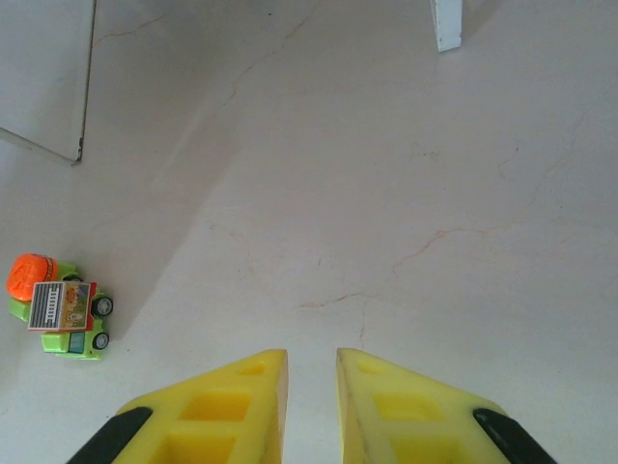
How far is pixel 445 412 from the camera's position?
0.06m

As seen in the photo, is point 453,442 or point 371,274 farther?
point 371,274

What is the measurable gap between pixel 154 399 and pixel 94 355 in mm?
209

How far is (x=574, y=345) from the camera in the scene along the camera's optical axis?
16.1cm

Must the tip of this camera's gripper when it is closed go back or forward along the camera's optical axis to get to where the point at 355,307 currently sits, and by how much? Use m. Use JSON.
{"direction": "forward", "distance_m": 0.103}

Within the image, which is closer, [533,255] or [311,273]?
[533,255]

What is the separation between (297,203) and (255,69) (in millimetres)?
102

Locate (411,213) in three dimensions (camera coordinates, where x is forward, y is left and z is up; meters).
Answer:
(0.197, -0.054, 0.010)

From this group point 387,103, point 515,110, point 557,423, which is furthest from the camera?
point 387,103

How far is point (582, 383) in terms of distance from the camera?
0.515 feet

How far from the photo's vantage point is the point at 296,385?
0.20 metres

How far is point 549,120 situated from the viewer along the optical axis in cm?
18.2

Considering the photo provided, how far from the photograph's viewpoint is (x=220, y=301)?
0.23 meters

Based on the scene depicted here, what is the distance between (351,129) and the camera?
21.9cm

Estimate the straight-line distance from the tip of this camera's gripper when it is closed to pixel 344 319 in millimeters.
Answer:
106

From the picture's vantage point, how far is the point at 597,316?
16.0 cm

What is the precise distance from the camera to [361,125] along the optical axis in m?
0.22

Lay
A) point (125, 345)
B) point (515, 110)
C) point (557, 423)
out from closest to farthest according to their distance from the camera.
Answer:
point (557, 423) → point (515, 110) → point (125, 345)

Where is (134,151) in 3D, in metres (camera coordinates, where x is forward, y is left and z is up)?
(0.277, 0.126, 0.059)

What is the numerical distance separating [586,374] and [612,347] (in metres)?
0.01

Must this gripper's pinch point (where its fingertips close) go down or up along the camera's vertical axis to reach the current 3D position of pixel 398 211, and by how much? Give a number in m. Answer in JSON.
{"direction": "up", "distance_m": 0.045}

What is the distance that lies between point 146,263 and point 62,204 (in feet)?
0.34

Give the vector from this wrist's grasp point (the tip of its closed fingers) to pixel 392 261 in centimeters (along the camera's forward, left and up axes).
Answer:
(10.1, -4.2, 1.8)

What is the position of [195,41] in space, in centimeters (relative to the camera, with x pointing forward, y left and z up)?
(27.9, 8.3, 14.1)

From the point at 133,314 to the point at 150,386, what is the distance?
46 millimetres
